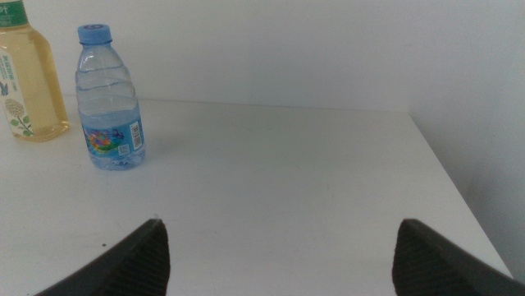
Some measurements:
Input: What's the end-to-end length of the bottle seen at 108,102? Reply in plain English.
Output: Measured along its longest side, the bottle seen at 108,102 is about 16.3 centimeters.
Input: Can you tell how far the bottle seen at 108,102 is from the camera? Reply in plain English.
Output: Seen from the camera, the bottle seen at 108,102 lies at a depth of 40.6 centimeters.
